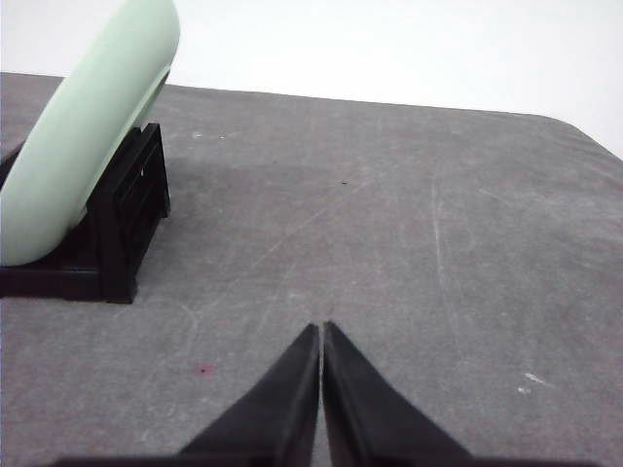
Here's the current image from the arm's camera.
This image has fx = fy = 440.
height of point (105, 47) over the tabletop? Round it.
Its height is 6 inches.
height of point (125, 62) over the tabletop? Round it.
It's 6 inches up.
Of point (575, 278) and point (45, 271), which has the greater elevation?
It's point (45, 271).
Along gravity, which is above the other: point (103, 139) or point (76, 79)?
It's point (76, 79).
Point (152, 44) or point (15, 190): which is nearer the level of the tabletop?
It's point (15, 190).
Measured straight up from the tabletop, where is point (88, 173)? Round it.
It's 4 inches up.
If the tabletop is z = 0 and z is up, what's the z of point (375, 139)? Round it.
It's 0 inches up.
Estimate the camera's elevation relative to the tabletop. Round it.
The camera is at 8 inches.
